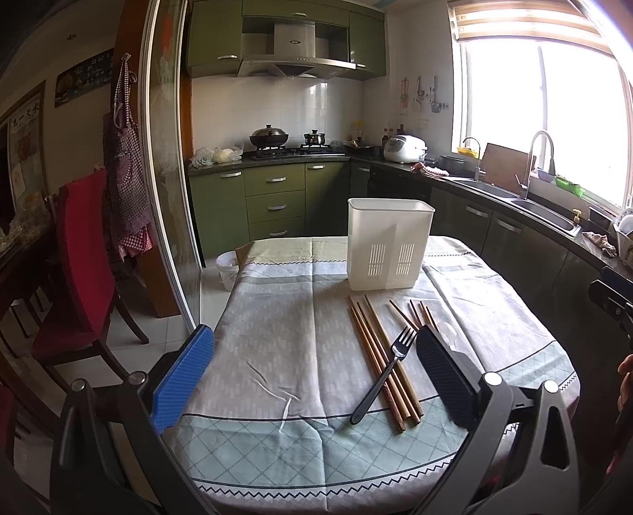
(1) Camera-to-point (317, 348) range?
Solution: Around 32.5 cm
(2) Find the distance between point (195, 449) and the camera.
Solution: Around 17.8 cm
(3) What depth does the camera see point (292, 390) at?
Solution: Around 26.4 cm
(4) Camera-to-point (336, 441) range?
Solution: Around 20.3 cm
(5) What margin of depth does point (118, 320) have over point (423, 228)?
Solution: Around 85.7 cm
(6) Compute the norm of the vector from point (293, 152) to point (292, 390).
Solution: Around 187.8 cm
(7) Taking depth into account, what's the distance between point (317, 348) and point (195, 449)?
Solution: Around 21.4 cm
